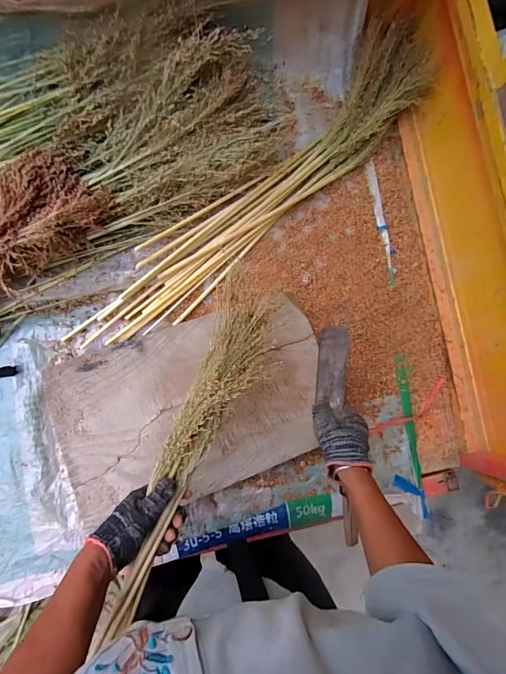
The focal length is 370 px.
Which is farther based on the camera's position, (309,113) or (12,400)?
(309,113)

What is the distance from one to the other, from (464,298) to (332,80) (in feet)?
1.84

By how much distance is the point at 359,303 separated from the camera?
76.6cm

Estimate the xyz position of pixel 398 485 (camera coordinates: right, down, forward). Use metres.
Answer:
(0.289, 0.297, 0.739)

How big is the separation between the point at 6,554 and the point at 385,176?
1039mm

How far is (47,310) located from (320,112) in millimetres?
722

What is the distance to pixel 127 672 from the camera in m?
0.25

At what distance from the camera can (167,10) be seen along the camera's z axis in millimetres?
627

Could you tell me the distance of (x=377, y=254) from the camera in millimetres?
796

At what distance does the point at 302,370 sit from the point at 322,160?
1.455 feet

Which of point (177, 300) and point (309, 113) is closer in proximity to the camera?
point (177, 300)

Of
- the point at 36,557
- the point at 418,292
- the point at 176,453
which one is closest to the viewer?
the point at 176,453

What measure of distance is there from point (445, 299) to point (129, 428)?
2.220 ft

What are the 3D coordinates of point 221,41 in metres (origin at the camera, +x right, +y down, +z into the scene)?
(-0.055, -0.510, 0.641)

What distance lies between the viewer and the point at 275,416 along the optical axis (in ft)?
2.25

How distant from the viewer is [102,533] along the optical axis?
17.86 inches

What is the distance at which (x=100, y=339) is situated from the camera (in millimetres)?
695

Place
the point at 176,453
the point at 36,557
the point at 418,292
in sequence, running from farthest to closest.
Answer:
1. the point at 418,292
2. the point at 36,557
3. the point at 176,453

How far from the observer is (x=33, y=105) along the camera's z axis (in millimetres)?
654

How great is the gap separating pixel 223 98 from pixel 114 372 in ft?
1.77

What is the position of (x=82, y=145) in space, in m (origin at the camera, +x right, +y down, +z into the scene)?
(-0.307, -0.345, 0.670)

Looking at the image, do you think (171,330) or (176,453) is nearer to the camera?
(176,453)

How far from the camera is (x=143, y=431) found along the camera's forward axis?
642 mm
